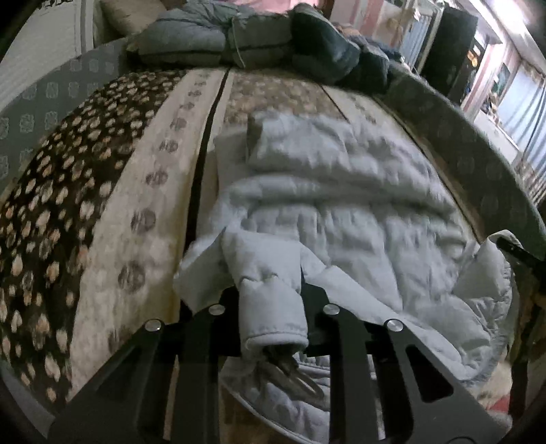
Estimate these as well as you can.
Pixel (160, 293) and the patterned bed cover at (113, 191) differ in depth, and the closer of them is pixel (160, 293).
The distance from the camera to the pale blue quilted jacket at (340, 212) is 293 mm.
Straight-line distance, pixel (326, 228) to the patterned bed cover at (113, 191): 376 mm.
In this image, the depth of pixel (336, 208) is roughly 296 mm.
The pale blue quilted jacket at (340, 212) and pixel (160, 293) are 270 mm apart.
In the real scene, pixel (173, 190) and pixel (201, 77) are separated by 633 mm, point to point.
